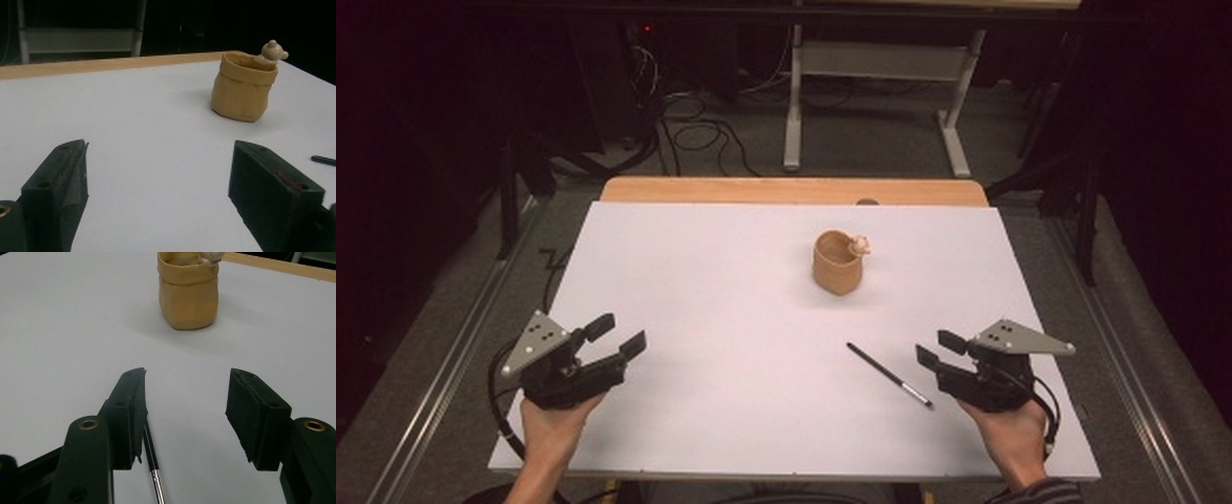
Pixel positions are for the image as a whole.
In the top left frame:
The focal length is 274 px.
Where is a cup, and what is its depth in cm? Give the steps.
Pixel: (244, 87)
Endpoints: (219, 67), (271, 88)
Size in pixels = √((271 - 219)² + (88 - 67)²) = 56 px
True size ≈ 7.4 cm
Depth = focal length · true size / size in pixels = 274 · 7.4 / 56 = 36.2 cm
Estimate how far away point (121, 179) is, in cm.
27.3
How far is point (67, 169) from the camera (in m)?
0.080
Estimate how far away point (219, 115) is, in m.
0.404
